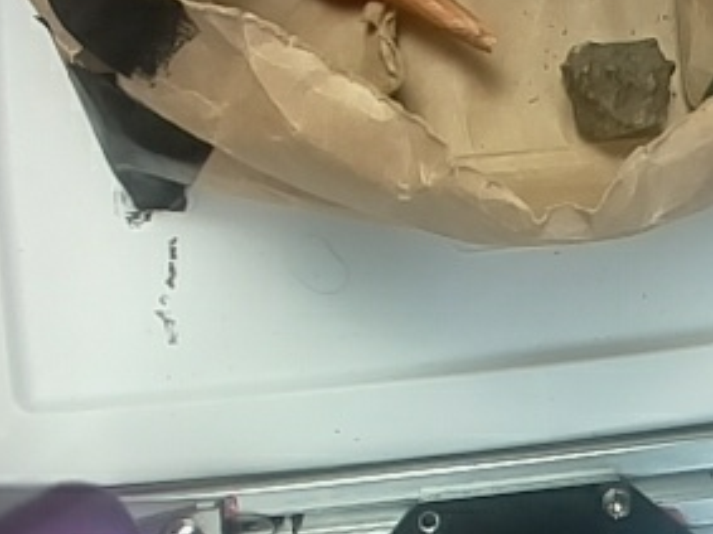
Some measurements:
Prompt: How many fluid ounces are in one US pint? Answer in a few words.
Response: 16 fluid ounces

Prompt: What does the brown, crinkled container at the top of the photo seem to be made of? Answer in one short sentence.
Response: It seems to be made of brown paper.

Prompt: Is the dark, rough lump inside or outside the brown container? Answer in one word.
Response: Inside

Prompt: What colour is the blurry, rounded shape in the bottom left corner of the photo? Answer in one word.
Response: Purple

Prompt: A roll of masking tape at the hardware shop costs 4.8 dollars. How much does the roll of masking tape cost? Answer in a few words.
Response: 4.8 dollars

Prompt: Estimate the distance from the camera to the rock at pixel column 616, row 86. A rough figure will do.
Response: 27 cm from the camera.

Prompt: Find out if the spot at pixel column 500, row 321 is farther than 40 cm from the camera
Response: No.

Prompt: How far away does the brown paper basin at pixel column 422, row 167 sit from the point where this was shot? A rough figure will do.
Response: I'd estimate 16 cm.

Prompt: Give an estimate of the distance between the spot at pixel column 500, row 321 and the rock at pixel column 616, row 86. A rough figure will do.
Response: I get 9 cm.

